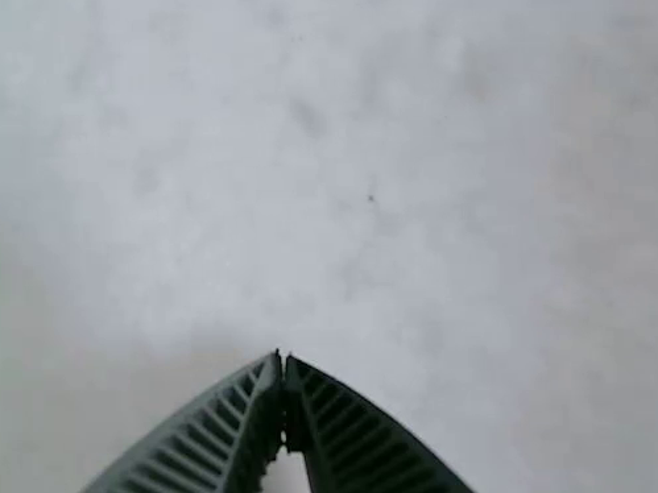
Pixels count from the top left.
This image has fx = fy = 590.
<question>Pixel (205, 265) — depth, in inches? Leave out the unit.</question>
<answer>6.1</answer>
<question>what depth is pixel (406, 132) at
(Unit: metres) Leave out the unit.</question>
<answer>0.156</answer>
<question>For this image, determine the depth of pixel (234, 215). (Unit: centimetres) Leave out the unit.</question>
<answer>15.7</answer>
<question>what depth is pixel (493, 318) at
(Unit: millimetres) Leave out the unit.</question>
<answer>143</answer>
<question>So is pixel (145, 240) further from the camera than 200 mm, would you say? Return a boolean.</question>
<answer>false</answer>
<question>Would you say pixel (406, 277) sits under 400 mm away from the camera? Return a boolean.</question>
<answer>true</answer>
